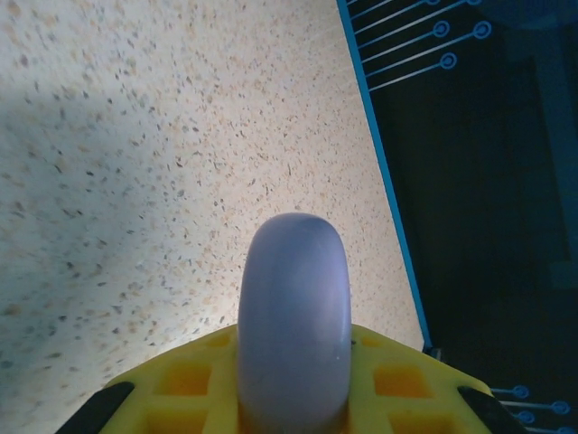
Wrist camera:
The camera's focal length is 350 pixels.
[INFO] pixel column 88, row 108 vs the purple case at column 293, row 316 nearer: The purple case at column 293, row 316.
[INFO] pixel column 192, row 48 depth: 17.4 cm.
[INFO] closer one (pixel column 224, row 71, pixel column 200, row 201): Pixel column 200, row 201.
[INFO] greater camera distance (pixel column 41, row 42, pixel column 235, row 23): Pixel column 235, row 23.
